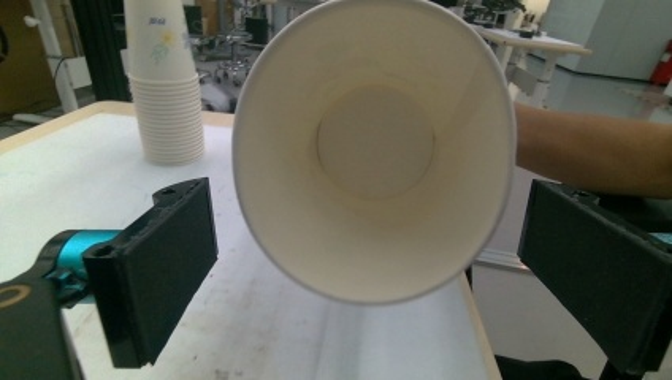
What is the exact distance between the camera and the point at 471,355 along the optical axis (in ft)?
0.75

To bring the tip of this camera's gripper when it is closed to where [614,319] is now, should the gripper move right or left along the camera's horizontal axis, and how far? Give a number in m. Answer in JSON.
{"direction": "right", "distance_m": 0.045}

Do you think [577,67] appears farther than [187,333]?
Yes

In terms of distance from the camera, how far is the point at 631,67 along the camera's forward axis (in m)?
4.45

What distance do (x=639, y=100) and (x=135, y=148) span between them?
500.5 centimetres

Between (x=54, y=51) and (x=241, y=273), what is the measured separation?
207.7cm

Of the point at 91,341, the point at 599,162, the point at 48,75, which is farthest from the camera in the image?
the point at 48,75

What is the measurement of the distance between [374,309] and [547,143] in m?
0.26

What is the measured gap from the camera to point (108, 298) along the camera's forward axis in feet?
0.20

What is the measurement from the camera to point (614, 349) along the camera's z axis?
0.218 ft

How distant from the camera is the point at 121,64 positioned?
3.926 feet

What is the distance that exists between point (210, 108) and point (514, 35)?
2.03 m

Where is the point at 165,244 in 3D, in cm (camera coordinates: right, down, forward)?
(-3.6, 1.2, 7.3)

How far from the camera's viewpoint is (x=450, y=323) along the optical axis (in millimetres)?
251

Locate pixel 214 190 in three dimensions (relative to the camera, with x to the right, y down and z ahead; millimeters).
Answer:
(-133, 1, 375)

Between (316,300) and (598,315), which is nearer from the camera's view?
(598,315)

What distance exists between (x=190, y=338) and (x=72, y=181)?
0.846 ft

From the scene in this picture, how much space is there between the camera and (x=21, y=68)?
72.97 inches

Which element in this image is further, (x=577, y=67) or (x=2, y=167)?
(x=577, y=67)

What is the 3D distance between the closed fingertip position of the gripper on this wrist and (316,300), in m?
0.16

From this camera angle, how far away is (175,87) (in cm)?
37.4

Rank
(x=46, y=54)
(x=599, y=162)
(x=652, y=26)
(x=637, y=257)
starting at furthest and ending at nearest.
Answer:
1. (x=652, y=26)
2. (x=46, y=54)
3. (x=599, y=162)
4. (x=637, y=257)

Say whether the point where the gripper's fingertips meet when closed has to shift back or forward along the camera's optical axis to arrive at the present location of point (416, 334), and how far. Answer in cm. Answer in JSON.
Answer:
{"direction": "forward", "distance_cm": 12.6}

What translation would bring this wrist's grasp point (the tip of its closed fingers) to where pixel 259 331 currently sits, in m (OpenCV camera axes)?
(-0.061, 0.088, 0.116)

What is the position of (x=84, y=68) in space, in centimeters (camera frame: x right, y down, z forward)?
(-130.5, -63.0, 177.0)

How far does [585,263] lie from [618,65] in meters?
5.93

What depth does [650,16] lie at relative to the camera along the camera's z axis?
4.17 metres
